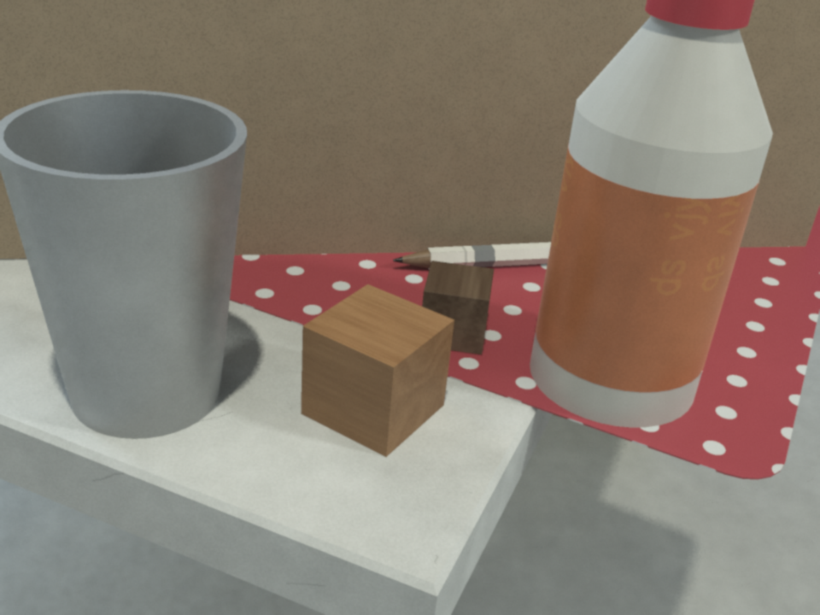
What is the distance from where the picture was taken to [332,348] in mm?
285

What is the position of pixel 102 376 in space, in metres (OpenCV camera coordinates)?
(-0.092, 0.021, 0.274)

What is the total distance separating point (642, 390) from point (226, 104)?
192 millimetres

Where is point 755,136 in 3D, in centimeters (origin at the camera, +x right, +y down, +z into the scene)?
(10.1, -5.0, 26.8)

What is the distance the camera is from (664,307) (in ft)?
0.95

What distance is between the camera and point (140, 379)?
275mm

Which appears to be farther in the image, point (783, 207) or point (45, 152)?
point (783, 207)

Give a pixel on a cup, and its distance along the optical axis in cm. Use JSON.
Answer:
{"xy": [130, 248], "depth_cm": 24.6}

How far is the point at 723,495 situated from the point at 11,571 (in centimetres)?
96.8

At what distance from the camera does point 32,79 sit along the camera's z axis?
13.47 inches

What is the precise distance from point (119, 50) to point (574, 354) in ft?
0.66

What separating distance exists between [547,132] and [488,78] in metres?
0.04

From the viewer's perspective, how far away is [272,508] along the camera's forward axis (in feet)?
0.88

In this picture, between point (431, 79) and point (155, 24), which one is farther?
point (431, 79)

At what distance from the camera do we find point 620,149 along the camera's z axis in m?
0.27

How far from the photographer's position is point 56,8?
13.03 inches

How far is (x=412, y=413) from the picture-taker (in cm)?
29.7

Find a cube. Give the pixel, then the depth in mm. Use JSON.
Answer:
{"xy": [460, 301], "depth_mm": 334}

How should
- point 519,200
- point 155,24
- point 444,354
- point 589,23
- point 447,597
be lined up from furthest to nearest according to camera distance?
point 519,200 > point 589,23 > point 155,24 > point 444,354 > point 447,597
